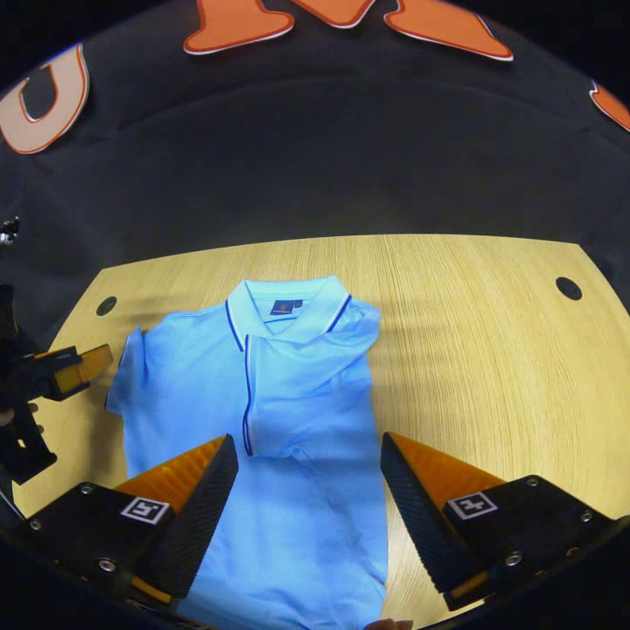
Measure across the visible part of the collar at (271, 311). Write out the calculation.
Real span ≈ 16.4 cm
Edges: (227, 317), (348, 302)
Apparent span = √((348 − 227)² + (317 − 302)²) = 122 px
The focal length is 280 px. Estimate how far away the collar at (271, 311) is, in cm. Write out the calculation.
Depth = focal length × real span / apparent span = 280 × 16.4 / 122 = 37.6 cm
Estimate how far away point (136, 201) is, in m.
0.37
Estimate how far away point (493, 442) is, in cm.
20.8
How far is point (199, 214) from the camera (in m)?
0.42
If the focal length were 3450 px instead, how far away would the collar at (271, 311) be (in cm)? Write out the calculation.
Depth = focal length × real span / apparent span = 3450 × 16.4 / 122 = 463.8 cm
